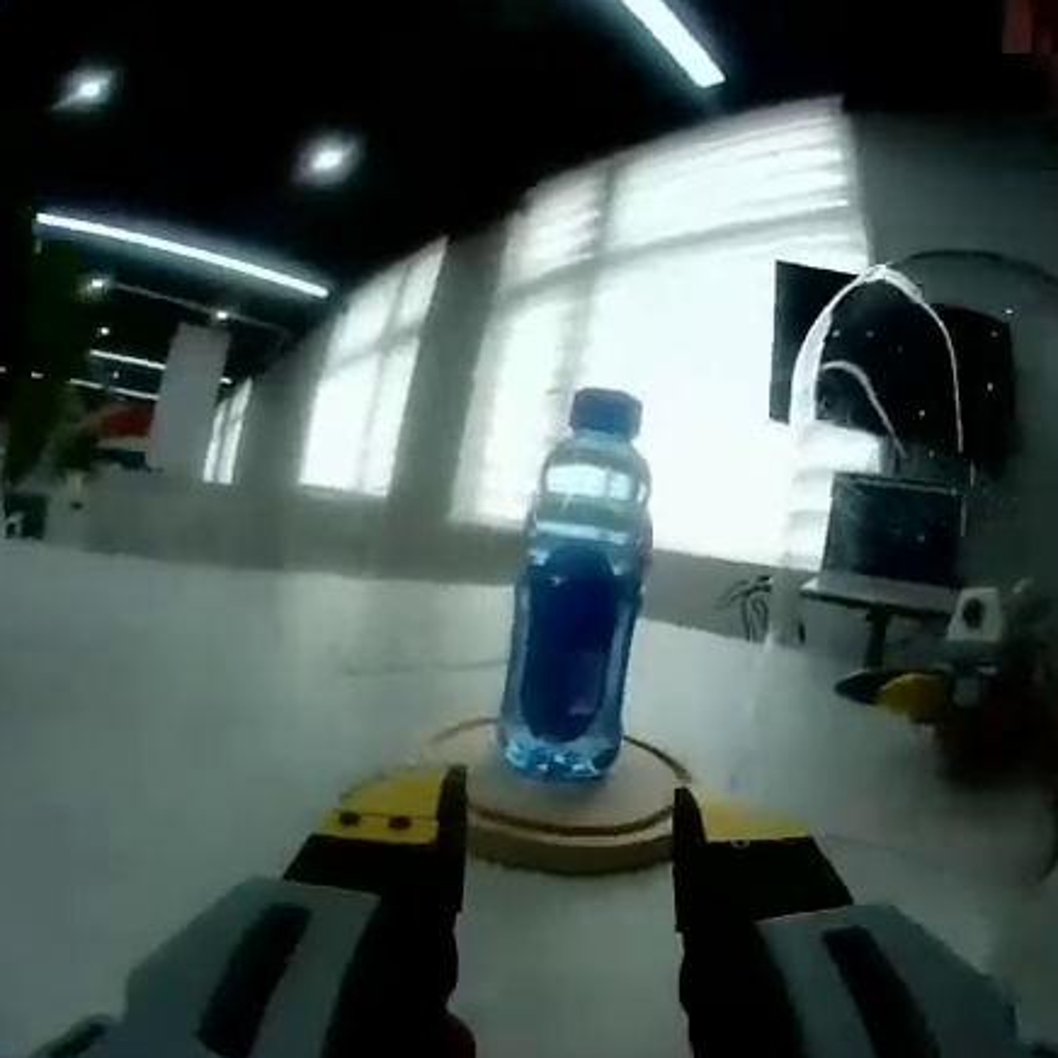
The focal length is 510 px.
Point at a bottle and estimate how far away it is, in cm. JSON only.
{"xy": [588, 520], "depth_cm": 25.0}
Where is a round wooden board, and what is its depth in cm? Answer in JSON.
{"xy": [561, 828], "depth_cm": 20.6}
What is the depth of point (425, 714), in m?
0.354
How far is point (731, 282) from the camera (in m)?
1.560
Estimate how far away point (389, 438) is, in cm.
298.1
